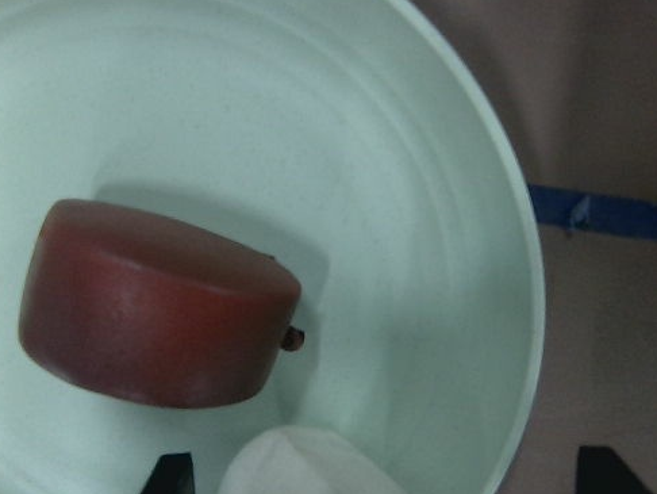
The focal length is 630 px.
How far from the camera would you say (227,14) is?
0.147m

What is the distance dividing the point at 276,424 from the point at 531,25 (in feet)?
0.411

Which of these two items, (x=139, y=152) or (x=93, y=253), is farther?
(x=139, y=152)

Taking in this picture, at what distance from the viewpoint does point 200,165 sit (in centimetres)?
16.1

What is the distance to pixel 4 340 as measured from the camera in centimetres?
17.5

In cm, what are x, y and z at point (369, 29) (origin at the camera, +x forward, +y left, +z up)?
(13.7, -0.9, 4.8)

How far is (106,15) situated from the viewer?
150 millimetres

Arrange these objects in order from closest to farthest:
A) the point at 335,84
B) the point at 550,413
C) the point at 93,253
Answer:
the point at 93,253 → the point at 335,84 → the point at 550,413

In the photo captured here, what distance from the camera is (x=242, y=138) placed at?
158 millimetres

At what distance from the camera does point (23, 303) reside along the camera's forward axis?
139 millimetres

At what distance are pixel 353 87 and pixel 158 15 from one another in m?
0.050

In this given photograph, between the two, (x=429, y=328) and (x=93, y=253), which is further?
(x=429, y=328)

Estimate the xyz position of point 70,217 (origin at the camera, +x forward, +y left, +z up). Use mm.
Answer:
(136, 56, 6)

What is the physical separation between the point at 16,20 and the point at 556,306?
154 millimetres

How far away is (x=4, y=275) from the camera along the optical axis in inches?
6.70

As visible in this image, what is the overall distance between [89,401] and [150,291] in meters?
0.070

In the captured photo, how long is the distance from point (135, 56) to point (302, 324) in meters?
0.080

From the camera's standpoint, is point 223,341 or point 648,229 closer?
point 223,341

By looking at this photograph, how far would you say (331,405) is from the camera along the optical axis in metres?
0.175

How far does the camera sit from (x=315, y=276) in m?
0.166

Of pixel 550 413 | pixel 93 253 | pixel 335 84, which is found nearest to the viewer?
pixel 93 253

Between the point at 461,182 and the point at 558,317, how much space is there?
5.2 centimetres

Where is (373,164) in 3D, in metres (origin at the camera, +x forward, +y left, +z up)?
(0.155, -0.011, 0.020)
